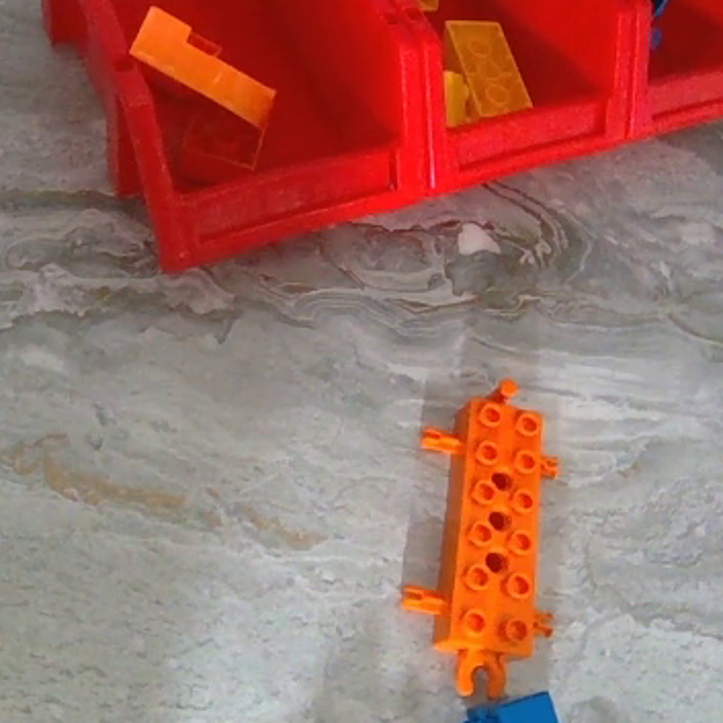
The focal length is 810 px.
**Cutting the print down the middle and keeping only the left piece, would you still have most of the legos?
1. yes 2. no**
2.

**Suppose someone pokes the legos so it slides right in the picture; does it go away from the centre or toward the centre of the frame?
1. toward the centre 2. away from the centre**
2.

